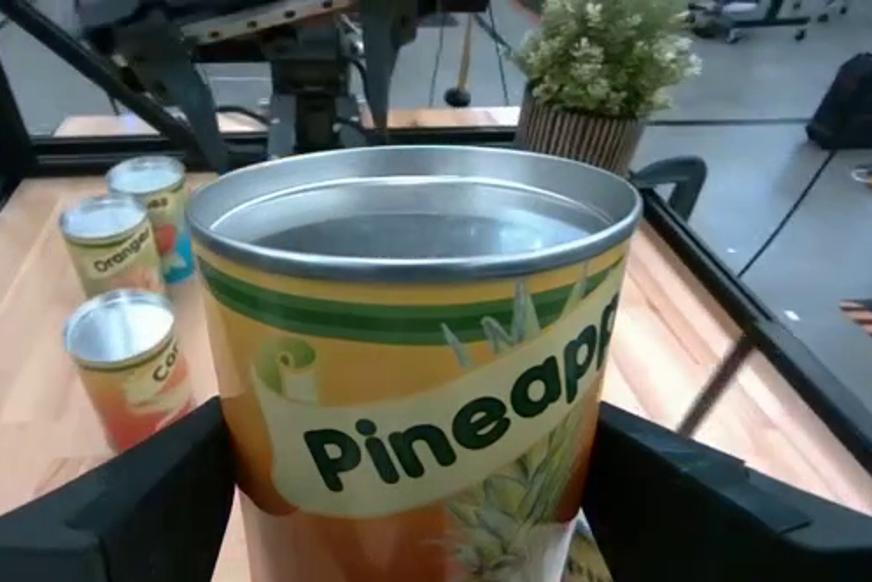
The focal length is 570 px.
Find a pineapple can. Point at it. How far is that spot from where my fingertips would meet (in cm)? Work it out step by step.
Where the fingertips would meet: pixel (410, 415), depth ≈ 10.9 cm
Pineapple can: pixel (410, 386), depth ≈ 6.7 cm
Forward = object depth − fingertip depth = 6.7 − 10.9 = -4.2 cm
Right of the fingertips ≈ -0.4 cm
Down from the fingertips ≈ -1.0 cm
Distance = √(forward² + right² + down²) = √((-4.2)² + (-0.4)² + (-1.0)²) = 4.3 cm
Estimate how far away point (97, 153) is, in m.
0.711
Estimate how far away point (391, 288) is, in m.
0.063
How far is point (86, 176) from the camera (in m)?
0.691
